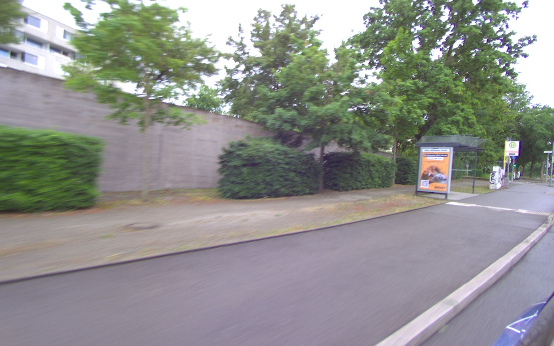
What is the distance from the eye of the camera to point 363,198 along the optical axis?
40.4 feet

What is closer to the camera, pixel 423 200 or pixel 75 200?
pixel 75 200

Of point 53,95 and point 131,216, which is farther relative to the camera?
point 53,95

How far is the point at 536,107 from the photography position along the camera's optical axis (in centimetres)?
6003

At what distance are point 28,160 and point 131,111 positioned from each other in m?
3.48

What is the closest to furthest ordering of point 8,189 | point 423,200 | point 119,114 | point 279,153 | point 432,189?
point 8,189 < point 119,114 < point 279,153 < point 423,200 < point 432,189

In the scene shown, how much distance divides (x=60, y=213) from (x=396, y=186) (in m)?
16.7

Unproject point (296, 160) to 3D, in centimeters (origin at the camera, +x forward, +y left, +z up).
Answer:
(1204, -75, 45)

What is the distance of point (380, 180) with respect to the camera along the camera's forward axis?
56.8 ft

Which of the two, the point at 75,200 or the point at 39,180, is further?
the point at 75,200

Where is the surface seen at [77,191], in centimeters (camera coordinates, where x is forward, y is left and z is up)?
(727, 476, -43)

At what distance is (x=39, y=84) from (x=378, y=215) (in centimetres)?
1114

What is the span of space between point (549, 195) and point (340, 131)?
13613mm

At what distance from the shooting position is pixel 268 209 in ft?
29.1

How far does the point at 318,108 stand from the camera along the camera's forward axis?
11.3 m

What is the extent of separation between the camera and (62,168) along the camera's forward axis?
22.9ft

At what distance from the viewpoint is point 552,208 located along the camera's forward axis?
11.7 metres

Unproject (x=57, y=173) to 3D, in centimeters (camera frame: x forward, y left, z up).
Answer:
(692, 501, -1)

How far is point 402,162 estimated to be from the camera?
63.8 ft

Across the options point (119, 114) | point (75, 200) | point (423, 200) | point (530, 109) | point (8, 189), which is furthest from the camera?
point (530, 109)

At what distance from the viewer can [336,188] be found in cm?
1476

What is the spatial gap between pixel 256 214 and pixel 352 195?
6.59m

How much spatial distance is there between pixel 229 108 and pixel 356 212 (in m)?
13.9
